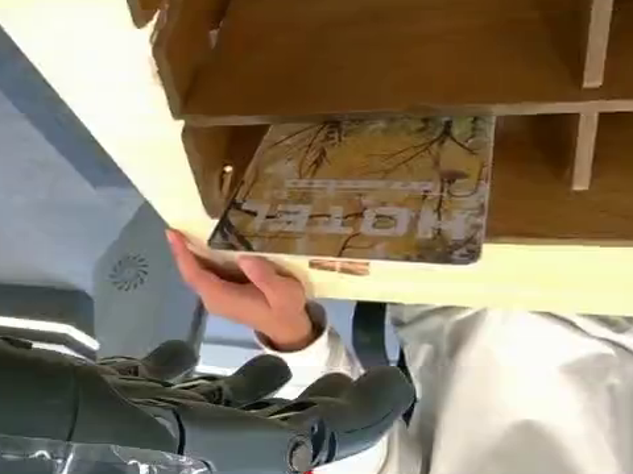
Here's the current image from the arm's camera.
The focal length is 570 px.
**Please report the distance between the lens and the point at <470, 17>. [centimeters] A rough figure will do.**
15

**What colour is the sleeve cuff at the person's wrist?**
White

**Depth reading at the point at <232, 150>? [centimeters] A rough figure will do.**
18

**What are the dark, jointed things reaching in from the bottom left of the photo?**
Robotic fingers

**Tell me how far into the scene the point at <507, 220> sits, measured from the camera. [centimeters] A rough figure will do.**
15

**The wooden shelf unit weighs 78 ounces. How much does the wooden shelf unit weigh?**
The wooden shelf unit weighs 78 ounces.

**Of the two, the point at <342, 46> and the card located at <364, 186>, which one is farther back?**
point at <342, 46>

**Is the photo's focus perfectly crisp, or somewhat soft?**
The photo is somewhat soft and slightly blurry.

